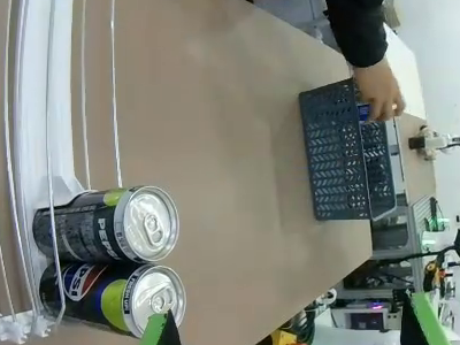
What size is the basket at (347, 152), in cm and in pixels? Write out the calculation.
Actual size ≈ 28.0 cm
Edges: (338, 83), (357, 219)
Apparent size = √((357 − 338)² + (219 − 83)²) = 137 px
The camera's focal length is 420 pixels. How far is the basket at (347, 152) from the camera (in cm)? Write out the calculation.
Distance from the camera = focal length × actual size / apparent size = 420 × 28.0 / 137 = 85.8 cm
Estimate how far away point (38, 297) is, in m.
0.33
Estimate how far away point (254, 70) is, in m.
0.73
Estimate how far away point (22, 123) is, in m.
0.34
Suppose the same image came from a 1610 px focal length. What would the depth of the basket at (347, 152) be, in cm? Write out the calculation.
Distance from the camera = focal length × actual size / apparent size = 1610 × 28.0 / 137 = 329.1 cm
